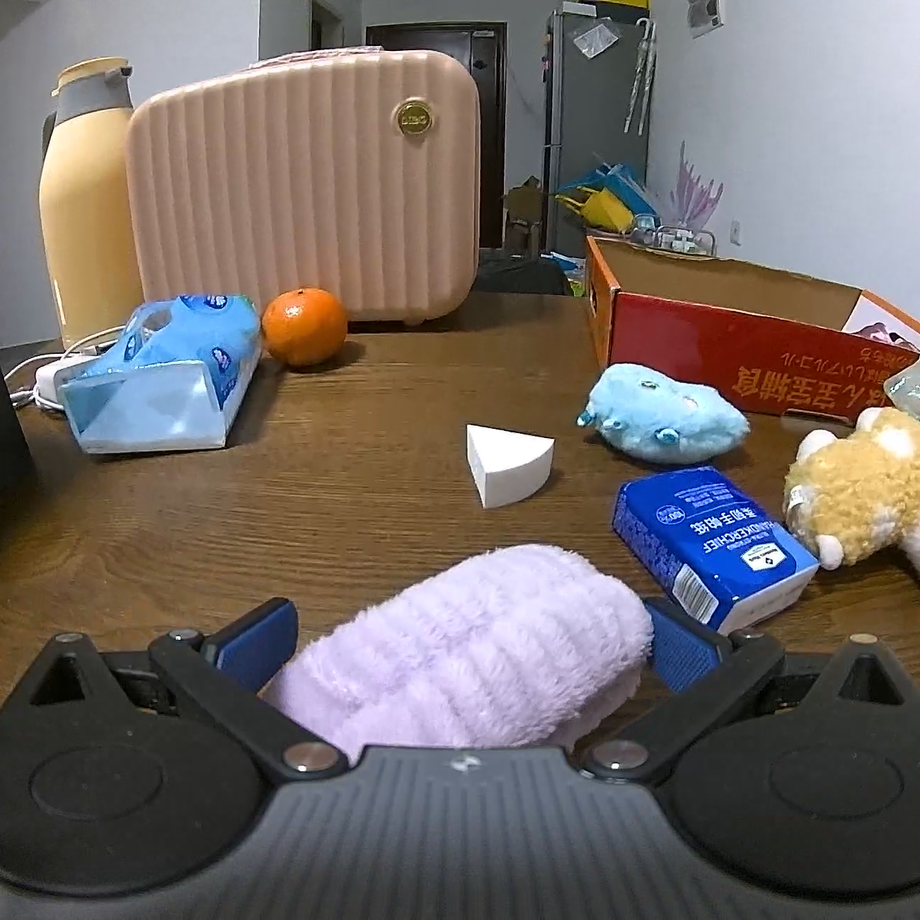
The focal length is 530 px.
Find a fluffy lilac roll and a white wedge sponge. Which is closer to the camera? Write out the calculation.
Fluffy lilac roll: at (463, 671), depth ≈ 10.7 cm
White wedge sponge: at (507, 463), depth ≈ 23.4 cm
Compare the depths: 10.7 < 23.4
Closer to the camera: fluffy lilac roll
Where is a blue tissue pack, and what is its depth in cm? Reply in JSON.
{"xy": [712, 548], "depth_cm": 17.6}
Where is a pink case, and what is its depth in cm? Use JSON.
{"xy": [303, 180], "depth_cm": 35.0}
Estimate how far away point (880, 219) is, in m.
0.825
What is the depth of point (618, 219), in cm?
225.1
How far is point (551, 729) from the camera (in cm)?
10.7
